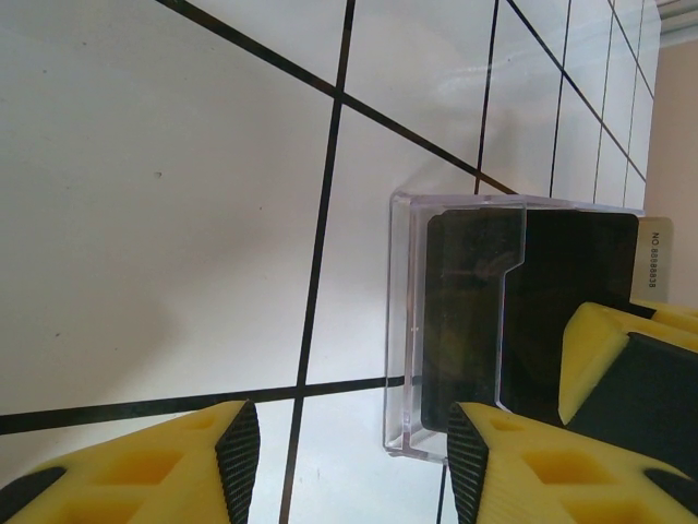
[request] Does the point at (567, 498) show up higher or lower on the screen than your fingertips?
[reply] Lower
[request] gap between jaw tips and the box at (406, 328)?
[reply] Around 90 mm
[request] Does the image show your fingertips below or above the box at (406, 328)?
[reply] Below
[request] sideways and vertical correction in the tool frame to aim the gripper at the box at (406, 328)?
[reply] 23 mm to the right / 31 mm down
